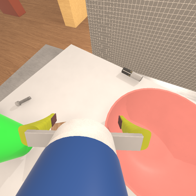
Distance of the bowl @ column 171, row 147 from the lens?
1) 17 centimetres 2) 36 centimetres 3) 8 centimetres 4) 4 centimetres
1) 17 centimetres

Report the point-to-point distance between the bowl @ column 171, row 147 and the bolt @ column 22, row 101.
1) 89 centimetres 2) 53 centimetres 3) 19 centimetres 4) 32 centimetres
4) 32 centimetres

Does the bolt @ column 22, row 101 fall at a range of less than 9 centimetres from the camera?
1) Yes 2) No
2) No

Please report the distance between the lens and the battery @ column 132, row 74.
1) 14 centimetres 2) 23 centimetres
2) 23 centimetres

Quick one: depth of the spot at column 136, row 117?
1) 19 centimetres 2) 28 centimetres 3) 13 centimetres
1) 19 centimetres

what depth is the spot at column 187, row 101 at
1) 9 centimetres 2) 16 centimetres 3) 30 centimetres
2) 16 centimetres

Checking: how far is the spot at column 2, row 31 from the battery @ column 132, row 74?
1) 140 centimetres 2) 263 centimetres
2) 263 centimetres

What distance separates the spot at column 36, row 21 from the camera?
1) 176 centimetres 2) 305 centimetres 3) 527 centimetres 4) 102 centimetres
1) 176 centimetres

